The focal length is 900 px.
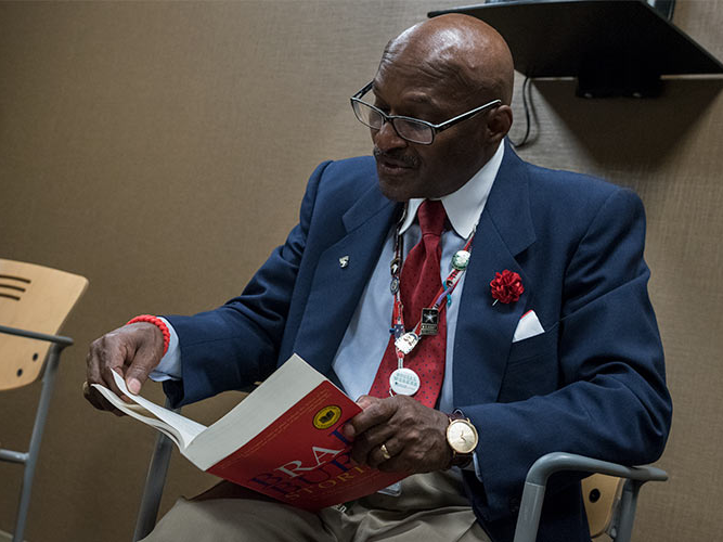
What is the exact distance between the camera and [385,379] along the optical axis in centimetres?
157

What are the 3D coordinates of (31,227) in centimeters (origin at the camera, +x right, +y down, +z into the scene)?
(-127, -17, 347)

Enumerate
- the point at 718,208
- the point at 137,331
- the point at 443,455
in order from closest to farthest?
1. the point at 443,455
2. the point at 137,331
3. the point at 718,208

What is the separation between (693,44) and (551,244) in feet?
2.10

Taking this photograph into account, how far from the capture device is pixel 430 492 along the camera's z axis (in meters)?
1.47

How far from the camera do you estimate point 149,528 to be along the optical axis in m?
1.60

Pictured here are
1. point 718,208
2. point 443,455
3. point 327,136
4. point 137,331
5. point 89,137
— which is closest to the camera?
point 443,455

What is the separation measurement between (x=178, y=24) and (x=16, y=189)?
99 cm

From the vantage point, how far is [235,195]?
2885 mm

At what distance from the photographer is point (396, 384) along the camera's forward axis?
1.50 metres

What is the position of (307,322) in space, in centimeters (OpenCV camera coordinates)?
(-10, 10, 167)

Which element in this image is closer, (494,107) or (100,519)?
(494,107)

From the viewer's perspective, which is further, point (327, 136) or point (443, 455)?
point (327, 136)

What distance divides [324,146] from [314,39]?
0.35 metres

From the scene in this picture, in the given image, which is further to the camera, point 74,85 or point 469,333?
point 74,85

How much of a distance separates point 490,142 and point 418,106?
0.16 m

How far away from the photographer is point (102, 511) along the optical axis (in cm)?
307

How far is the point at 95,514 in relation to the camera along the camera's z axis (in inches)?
122

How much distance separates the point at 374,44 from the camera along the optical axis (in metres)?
2.62

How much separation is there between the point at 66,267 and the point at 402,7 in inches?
63.2

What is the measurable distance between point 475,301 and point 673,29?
766 millimetres

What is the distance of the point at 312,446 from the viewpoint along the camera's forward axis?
1.15 meters

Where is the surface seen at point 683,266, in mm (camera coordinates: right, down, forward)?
(733, -11, 2038)
